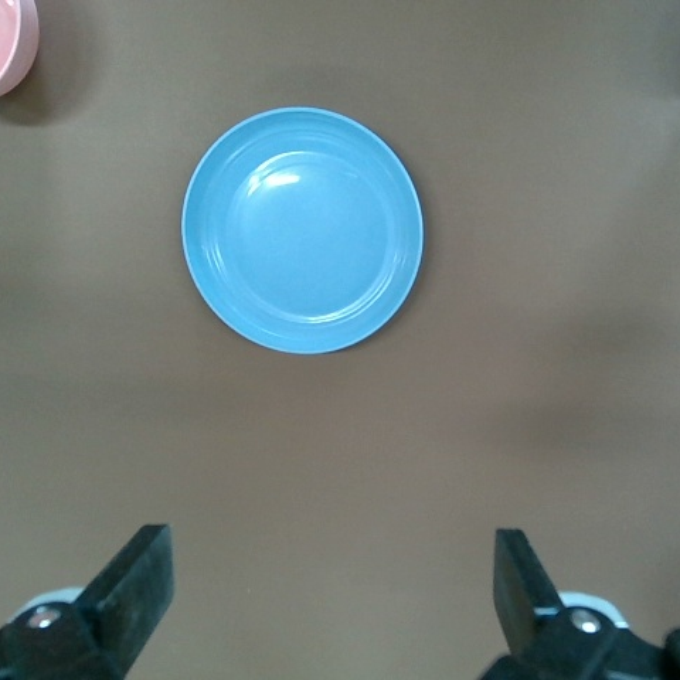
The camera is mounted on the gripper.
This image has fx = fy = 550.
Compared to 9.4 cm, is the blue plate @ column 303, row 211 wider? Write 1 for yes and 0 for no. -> 1
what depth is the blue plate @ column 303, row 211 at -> The camera is 46.2 cm from the blue plate @ column 303, row 211.
